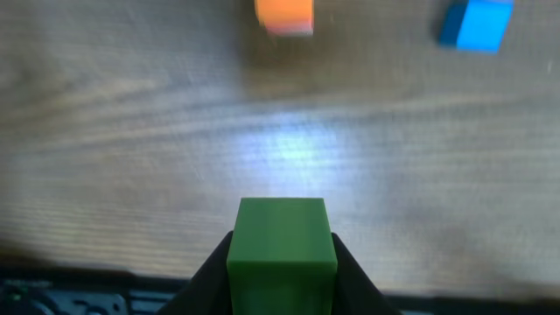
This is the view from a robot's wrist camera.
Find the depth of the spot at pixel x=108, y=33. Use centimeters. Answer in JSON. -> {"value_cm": 21}
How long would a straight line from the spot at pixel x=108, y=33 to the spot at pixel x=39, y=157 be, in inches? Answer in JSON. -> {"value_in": 5}
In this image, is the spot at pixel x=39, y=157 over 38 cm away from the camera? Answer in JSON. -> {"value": false}
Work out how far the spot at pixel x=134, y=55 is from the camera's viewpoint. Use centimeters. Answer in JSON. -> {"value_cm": 22}
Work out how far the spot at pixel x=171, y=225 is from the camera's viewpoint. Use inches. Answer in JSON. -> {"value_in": 11}
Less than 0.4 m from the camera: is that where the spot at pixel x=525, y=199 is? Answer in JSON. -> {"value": true}
